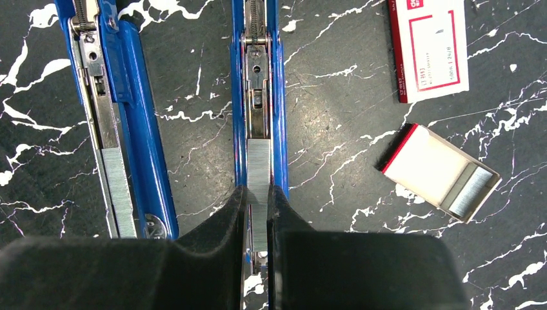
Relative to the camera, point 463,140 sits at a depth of 7 in.
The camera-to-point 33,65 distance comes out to 7 in.
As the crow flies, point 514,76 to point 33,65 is 12 in.
